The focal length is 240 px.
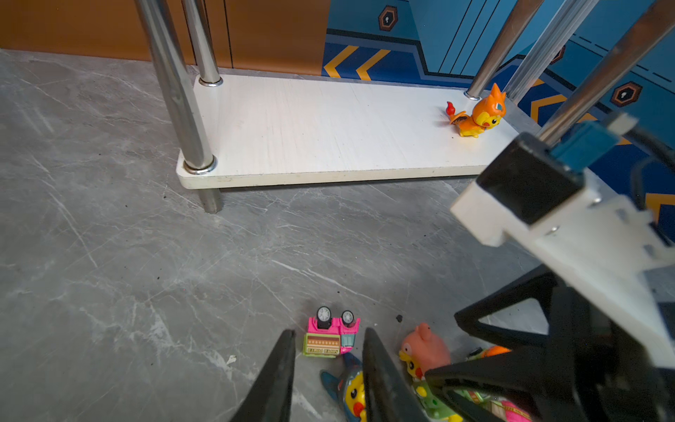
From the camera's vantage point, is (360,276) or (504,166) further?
(360,276)

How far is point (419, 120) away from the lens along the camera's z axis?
0.368 meters

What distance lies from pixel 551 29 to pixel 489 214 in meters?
0.817

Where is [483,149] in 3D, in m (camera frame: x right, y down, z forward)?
(0.227, -0.078, 0.347)

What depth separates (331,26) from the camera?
0.513 metres

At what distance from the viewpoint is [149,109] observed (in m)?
0.376

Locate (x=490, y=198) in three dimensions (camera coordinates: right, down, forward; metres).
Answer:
(0.076, -0.003, 0.111)

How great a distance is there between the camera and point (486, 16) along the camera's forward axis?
56.2 cm

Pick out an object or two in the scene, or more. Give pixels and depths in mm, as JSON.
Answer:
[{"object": "blue-hooded yellow figurine", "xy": [352, 391], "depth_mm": 177}, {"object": "overturned pink car", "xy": [331, 336], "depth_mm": 202}]

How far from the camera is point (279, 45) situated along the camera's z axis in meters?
0.520

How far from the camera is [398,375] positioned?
7.0 centimetres

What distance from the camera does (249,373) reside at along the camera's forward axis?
19.9cm

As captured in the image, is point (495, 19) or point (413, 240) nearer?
point (413, 240)

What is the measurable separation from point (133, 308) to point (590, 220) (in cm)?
31.3

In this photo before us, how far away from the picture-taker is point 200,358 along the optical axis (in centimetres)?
20.0

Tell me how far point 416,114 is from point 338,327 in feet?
1.047

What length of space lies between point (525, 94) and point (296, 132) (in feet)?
2.540

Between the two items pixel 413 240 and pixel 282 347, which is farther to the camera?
pixel 413 240
